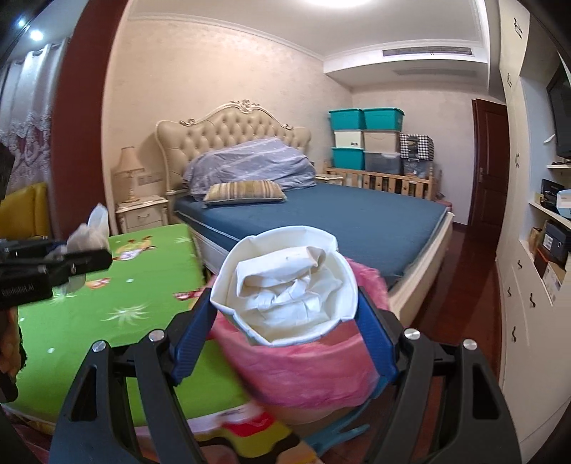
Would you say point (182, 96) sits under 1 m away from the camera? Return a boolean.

False

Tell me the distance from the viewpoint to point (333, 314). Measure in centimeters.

10.1 cm from the camera.

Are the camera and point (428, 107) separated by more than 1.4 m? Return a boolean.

True

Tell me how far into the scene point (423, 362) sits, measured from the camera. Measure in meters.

Roughly 0.053 m from the viewpoint.

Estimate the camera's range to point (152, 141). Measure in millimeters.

Maybe 1732 mm.

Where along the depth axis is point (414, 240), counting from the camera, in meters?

It's 0.833 m away.

